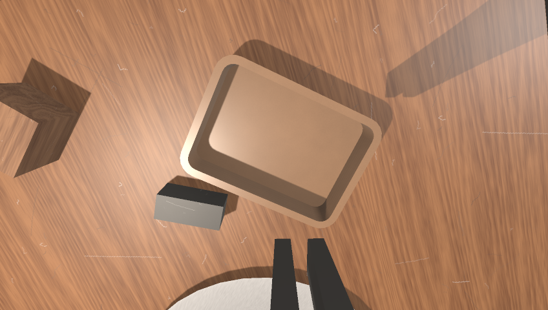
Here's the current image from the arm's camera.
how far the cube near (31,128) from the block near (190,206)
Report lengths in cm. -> Estimated: 12.0 cm.
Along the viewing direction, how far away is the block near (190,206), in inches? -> That's 9.5 in.
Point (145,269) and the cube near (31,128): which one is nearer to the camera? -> Should be the cube near (31,128).
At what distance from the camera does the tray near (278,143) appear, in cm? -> About 25.3 cm from the camera.
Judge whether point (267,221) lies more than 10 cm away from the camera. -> Yes.
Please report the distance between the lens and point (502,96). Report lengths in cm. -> It's 24.8 cm away.
